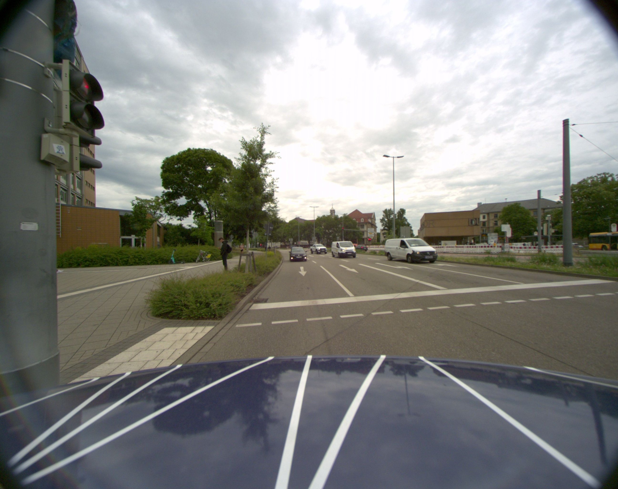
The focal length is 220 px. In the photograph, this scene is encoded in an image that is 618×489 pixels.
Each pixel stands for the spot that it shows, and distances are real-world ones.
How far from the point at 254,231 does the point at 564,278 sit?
44299mm

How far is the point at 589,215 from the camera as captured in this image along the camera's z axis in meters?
60.2

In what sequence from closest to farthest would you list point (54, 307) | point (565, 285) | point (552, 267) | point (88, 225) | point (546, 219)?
1. point (54, 307)
2. point (565, 285)
3. point (552, 267)
4. point (88, 225)
5. point (546, 219)

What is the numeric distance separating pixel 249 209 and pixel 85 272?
12.1m

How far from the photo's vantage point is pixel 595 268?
29.0ft

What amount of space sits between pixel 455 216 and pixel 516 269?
119ft

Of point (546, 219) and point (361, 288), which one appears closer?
point (361, 288)

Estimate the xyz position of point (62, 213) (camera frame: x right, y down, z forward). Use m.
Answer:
(-21.90, -2.96, 19.18)

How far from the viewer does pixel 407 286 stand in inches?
310

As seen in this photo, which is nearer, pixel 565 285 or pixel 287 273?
pixel 565 285

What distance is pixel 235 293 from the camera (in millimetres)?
5803

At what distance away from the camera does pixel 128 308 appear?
18.5 feet

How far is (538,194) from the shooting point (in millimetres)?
24026

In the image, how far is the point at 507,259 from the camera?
46.1 feet

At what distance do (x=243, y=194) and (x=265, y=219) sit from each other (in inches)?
56.0

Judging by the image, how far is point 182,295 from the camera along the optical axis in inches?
200

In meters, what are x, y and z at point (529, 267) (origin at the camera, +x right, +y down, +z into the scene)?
(10.47, 1.00, 10.35)

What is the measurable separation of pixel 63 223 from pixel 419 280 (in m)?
28.5

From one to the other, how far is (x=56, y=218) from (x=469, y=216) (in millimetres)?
56282

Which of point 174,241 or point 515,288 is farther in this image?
point 174,241

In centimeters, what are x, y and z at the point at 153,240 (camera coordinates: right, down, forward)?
(-1768, -74, 2448)

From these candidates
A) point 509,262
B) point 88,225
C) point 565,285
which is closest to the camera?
point 565,285

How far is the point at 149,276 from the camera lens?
10823 millimetres
